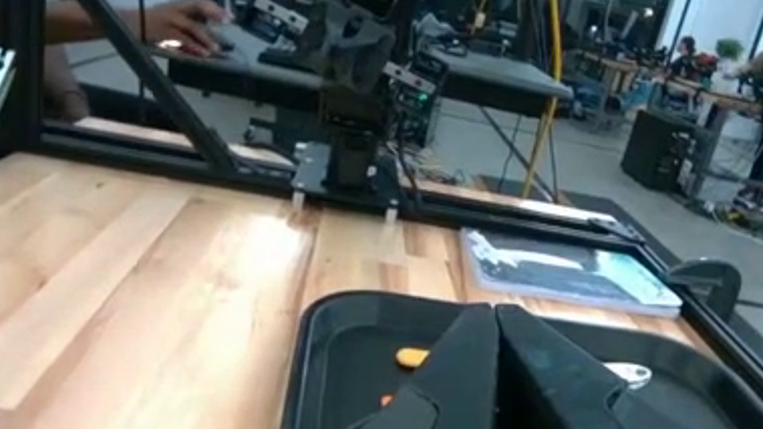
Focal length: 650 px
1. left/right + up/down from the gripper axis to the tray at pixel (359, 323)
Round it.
Move the gripper 0.08 m to the left and 0.21 m down.
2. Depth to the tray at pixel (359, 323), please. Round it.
I'd estimate 0.53 m.
